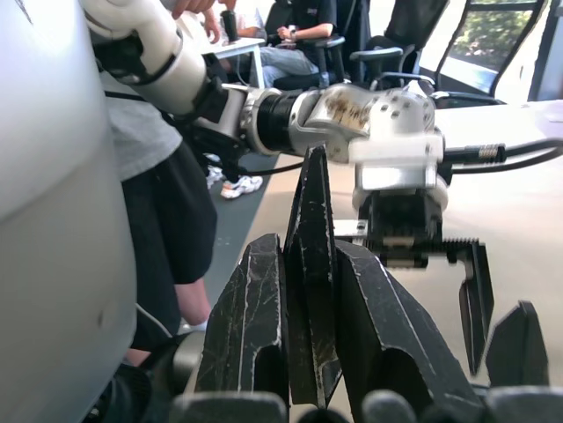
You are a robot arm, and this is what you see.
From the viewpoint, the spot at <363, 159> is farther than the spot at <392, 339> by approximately 151 millimeters.
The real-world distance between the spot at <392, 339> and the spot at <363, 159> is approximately 163 millimeters.
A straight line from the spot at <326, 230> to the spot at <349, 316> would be 19 millimeters long.
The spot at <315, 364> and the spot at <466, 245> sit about 159 millimeters from each other.
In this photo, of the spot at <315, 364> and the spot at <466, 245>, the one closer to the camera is the spot at <315, 364>.
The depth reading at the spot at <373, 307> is 63 millimeters.
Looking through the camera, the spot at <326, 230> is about 77 millimeters away.
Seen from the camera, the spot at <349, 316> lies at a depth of 71 millimeters.
